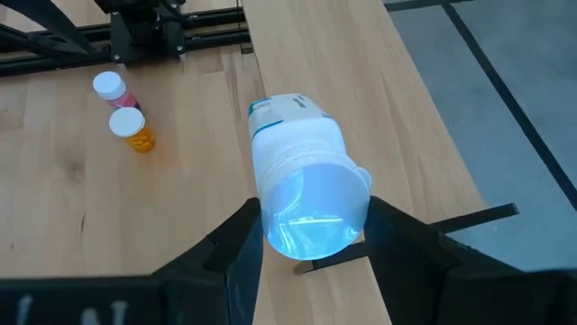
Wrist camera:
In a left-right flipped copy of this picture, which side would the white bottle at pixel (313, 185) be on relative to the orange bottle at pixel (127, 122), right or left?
left
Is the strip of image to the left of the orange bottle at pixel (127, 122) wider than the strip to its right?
no
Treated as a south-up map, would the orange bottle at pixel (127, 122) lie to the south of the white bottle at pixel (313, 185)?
yes
